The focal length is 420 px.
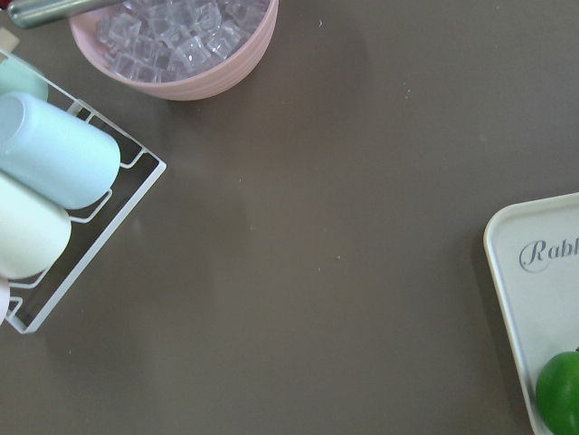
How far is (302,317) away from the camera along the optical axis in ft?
1.291

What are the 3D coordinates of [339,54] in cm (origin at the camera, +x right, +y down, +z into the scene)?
(5.2, -17.1, 43.7)

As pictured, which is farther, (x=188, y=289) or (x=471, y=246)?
(x=188, y=289)

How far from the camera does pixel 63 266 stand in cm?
43.4

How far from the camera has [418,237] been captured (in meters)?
0.393

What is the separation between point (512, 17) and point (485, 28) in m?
0.029

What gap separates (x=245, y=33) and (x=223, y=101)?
3.06 inches

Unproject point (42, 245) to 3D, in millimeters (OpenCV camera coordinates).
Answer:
(-197, 20, 335)

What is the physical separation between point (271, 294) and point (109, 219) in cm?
18.7

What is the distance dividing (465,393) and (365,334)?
0.319 feet

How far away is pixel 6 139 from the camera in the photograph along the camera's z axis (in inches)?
11.69

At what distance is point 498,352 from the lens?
1.200 ft

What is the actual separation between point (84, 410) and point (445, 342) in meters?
0.346

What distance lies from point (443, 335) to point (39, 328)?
39.5 centimetres

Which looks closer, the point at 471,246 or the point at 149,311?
the point at 471,246

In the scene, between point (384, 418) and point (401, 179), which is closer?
point (384, 418)

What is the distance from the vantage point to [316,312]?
0.393 meters

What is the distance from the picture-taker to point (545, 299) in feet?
1.204

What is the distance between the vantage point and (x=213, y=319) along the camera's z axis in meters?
0.404

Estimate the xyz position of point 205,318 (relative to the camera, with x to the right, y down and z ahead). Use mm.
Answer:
(-81, 95, 405)

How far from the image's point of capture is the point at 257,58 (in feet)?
1.287
